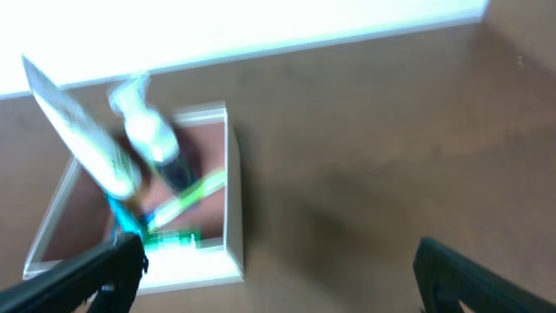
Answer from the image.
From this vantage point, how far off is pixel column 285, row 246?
0.338 metres.
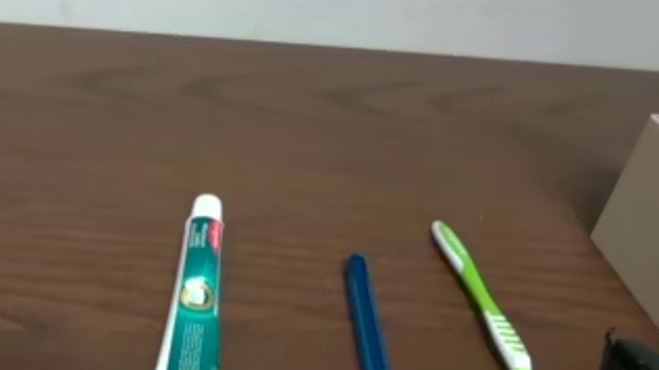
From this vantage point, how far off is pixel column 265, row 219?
0.402 metres.
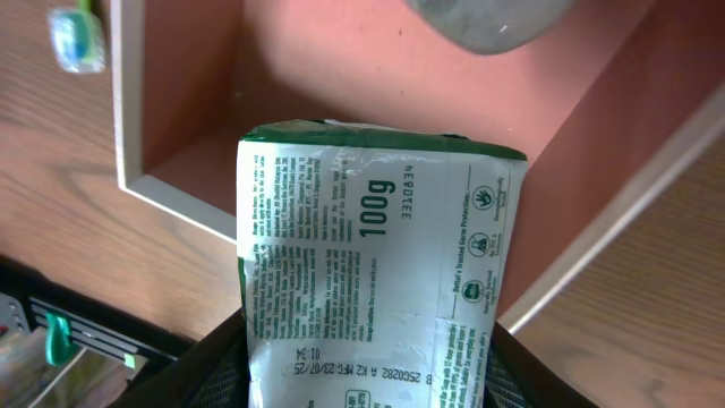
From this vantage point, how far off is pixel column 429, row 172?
0.068 metres.
